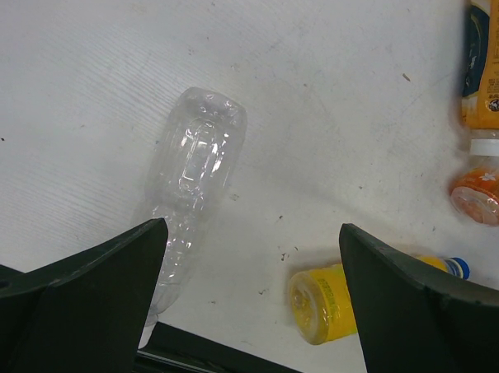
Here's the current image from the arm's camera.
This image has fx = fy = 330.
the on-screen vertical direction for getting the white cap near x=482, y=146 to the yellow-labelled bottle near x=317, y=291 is down
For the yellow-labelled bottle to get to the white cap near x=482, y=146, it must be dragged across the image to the right.
